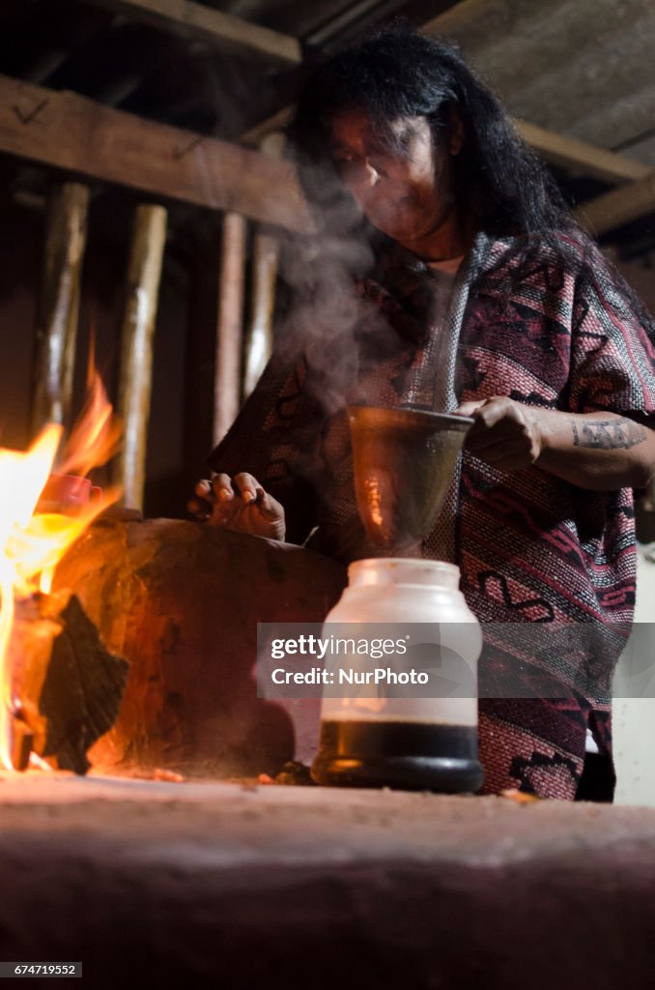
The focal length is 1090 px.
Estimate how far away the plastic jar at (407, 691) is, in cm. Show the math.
Opposite edges: (395, 559), (395, 790)
Actual size ≈ 29.9 cm
Size in the image = 790 − 559 = 231 px
Depth = focal length × actual size ÷ size in the image = 1090 × 29.9 ÷ 231 = 141.1 cm
